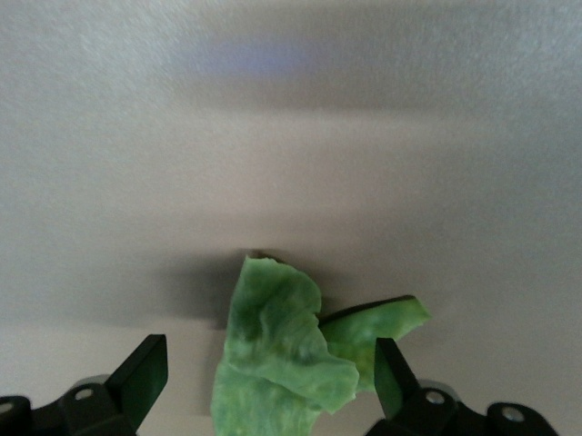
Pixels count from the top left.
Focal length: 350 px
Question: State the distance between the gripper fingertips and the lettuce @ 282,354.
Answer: Something like 0.5 inches.

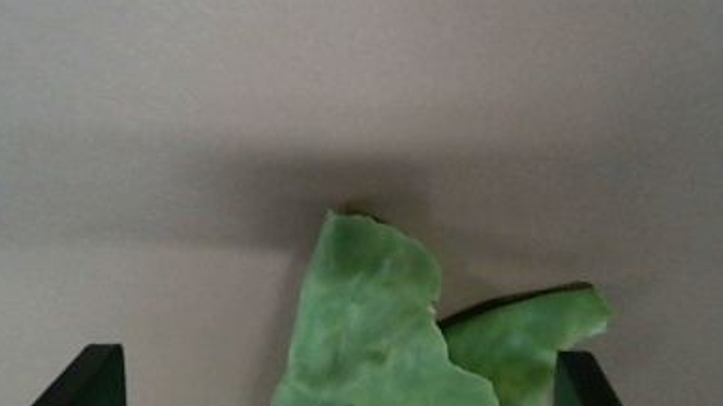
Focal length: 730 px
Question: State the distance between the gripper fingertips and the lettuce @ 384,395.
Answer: Something like 1.8 inches.

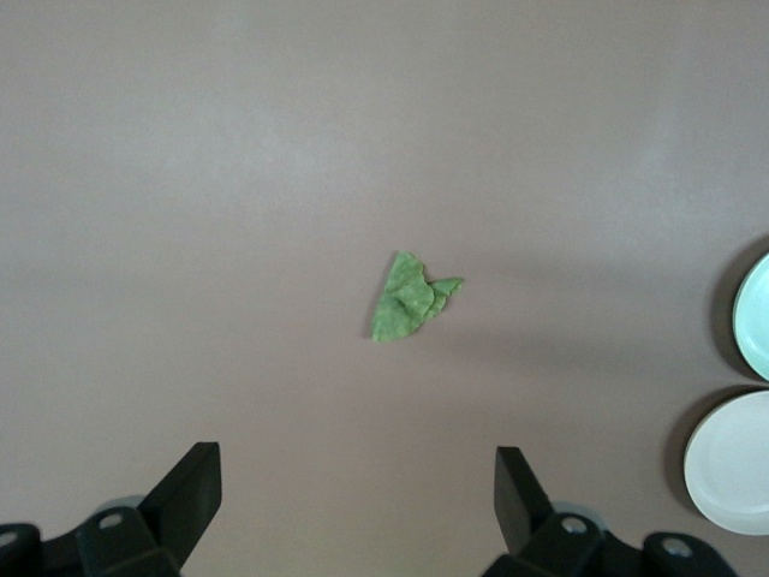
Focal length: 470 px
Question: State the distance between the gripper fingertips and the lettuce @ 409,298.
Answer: Something like 16.0 inches.

